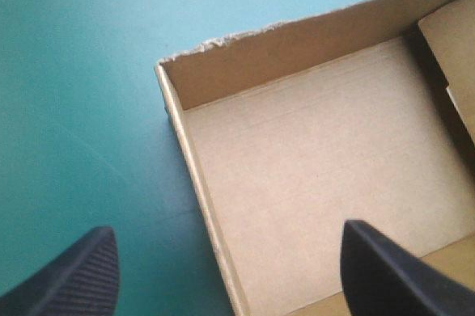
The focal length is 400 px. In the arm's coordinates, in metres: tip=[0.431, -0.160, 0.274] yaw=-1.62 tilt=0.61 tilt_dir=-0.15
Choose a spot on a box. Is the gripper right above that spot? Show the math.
Box: at (315, 122)
Going straight down, the gripper lands at: (210, 247)
Error right in the image: about 0.087 m
Error up in the image: about 0.098 m
Image right, in the arm's axes = (cos(yaw), sin(yaw)) = (cos(-1.62), sin(-1.62)) = (-0.049, -0.999)
Image up, in the arm's axes = (-sin(yaw), cos(yaw)) = (0.999, -0.049)
Move = error right * image right + error up * image up = 0.087 * (-0.049, -0.999) + 0.098 * (0.999, -0.049) = (0.094, -0.092) m
Target = tip + move = (0.431, -0.160) + (0.094, -0.092) = (0.525, -0.252) m
Distance to move = sqrt(0.094^2 + (-0.092)^2) = 0.132 m
Lined up (within 0.02 m)? 0.132 >= 0.02, so no
